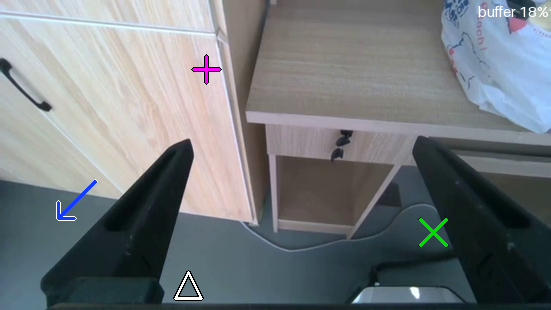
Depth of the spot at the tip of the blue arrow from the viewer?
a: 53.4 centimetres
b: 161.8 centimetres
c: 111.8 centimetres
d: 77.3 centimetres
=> c: 111.8 centimetres
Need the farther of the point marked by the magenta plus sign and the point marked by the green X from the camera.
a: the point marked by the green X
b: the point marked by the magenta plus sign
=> a: the point marked by the green X
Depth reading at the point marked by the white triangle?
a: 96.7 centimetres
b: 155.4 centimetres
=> a: 96.7 centimetres
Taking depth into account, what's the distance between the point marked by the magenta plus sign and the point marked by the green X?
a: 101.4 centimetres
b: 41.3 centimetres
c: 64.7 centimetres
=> a: 101.4 centimetres
